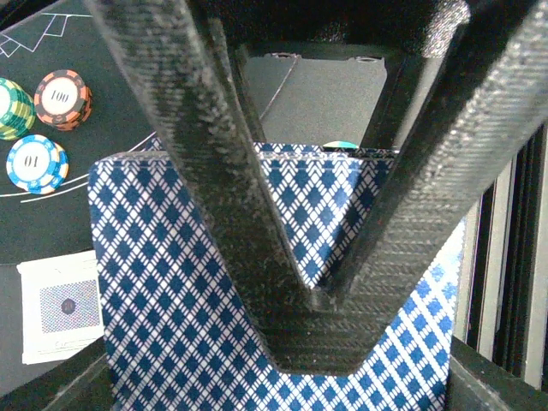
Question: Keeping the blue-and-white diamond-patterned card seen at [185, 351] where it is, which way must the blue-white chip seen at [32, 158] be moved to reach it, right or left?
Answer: Right.

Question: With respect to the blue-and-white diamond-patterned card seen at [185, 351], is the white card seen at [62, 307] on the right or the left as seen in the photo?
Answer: Left.

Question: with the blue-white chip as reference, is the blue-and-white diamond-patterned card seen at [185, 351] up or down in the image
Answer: Down.

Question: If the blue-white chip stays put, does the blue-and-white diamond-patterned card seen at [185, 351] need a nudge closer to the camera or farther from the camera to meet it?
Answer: Farther.

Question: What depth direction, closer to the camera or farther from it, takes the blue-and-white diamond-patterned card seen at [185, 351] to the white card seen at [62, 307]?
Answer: Farther.

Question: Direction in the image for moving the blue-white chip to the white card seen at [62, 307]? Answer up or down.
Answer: Down.

